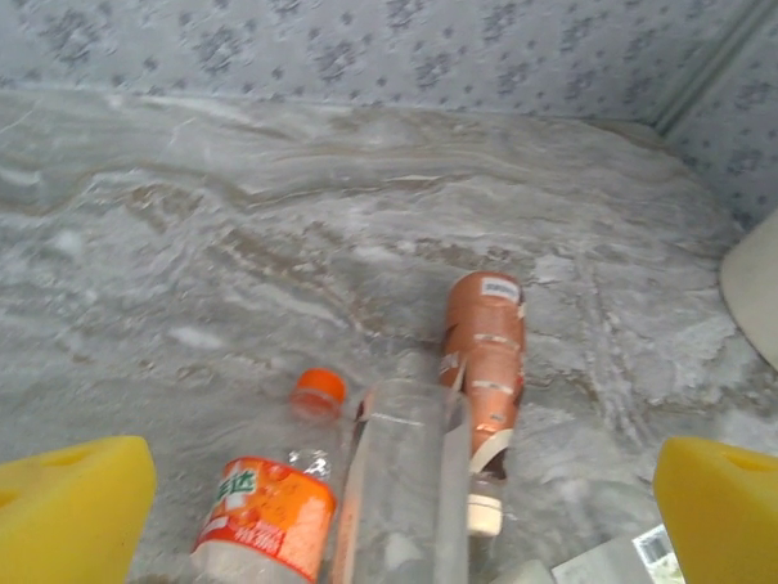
Q1. If x increases rightward in the image, is the image x of the white label at pixel column 494, row 287 minus the image x of the orange label at pixel column 274, row 510 positive or negative?
A1. positive

Q2. To shift the view from the orange label at pixel column 274, row 510 toward the white label at pixel column 494, row 287, should the camera pan left or right?
A2. right

Q3. Suppose scene points in front of the lens get negative z values. Which object's z is the maximum of the two, the white label at pixel column 494, row 287 or the orange label at pixel column 274, row 510?
A3. the orange label

Q4. With a dark bar growing down from the image's top, would the white label at pixel column 494, row 287 stay uncovered longer than the orange label at pixel column 274, row 510?
A4. no

Q5. With y measured upward from the image's bottom edge, which of the orange label at pixel column 274, row 510 or the white label at pixel column 494, row 287 comes first when sorting by y descending?
A5. the white label

